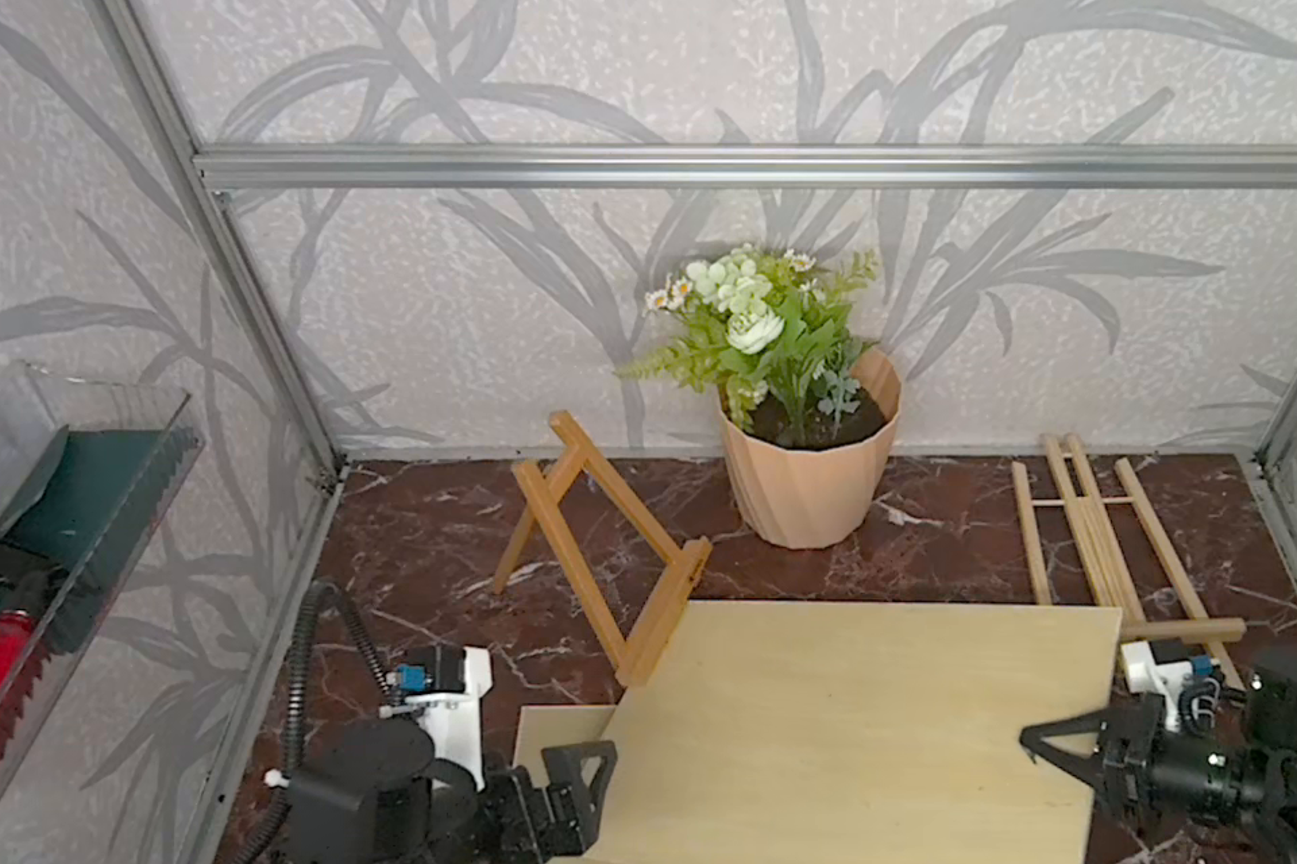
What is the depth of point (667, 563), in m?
1.055
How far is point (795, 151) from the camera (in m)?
0.971
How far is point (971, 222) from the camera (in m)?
1.037
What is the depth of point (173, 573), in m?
0.963
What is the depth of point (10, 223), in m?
0.758
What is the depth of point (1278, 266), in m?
1.077
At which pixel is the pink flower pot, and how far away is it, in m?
(810, 474), 1.013 m
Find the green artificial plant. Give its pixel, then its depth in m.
(767, 328), 0.922 m
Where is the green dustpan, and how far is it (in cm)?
(105, 502), 69.4 cm
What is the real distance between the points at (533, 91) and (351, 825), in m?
0.708
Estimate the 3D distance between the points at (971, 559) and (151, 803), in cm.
86.8
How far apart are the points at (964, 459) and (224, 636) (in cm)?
86.3
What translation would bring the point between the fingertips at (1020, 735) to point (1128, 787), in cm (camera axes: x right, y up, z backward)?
5.5, -2.2, 7.4
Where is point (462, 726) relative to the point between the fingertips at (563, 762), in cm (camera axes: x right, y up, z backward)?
-4.5, 4.2, 9.1
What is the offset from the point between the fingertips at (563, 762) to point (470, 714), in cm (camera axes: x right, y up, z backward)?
-4.0, 4.9, 9.0
